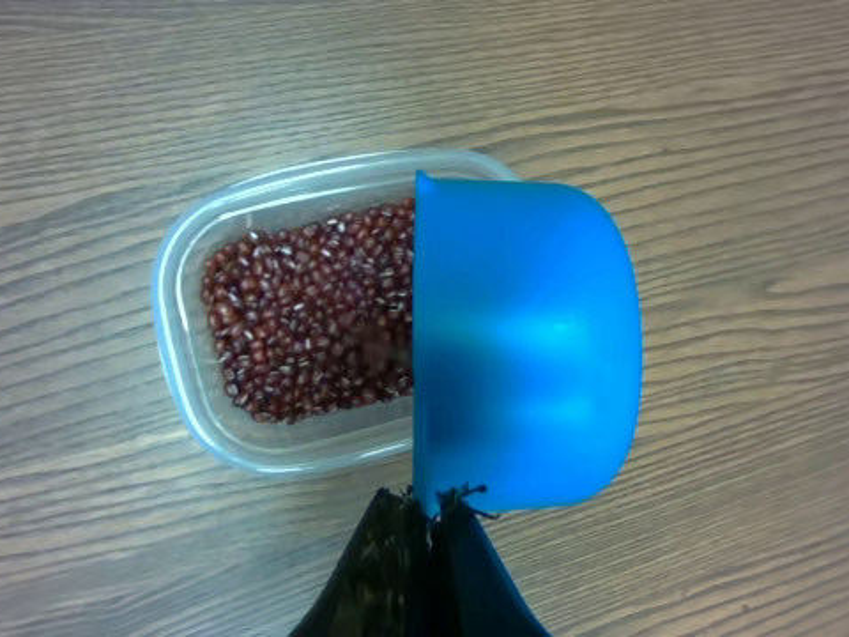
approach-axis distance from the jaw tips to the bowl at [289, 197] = 15.5 centimeters.
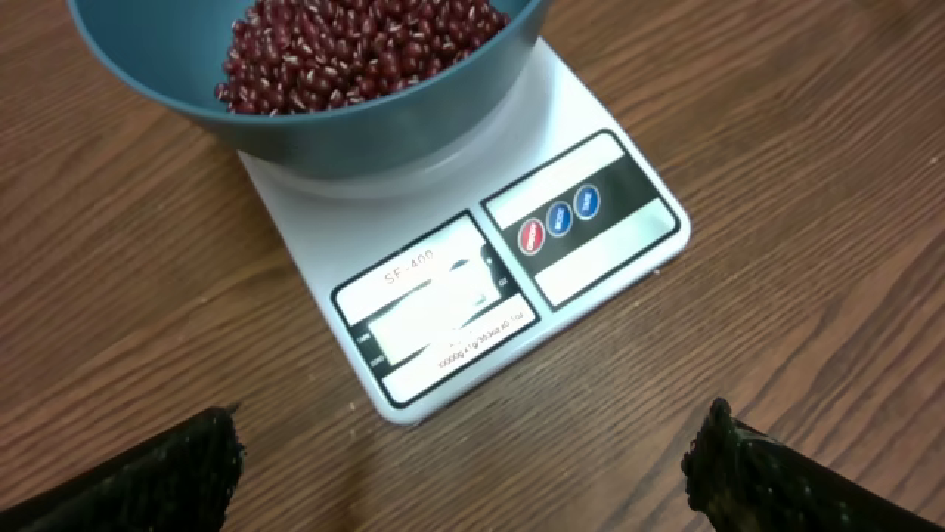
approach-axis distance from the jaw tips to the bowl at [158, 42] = 12.7 centimeters.
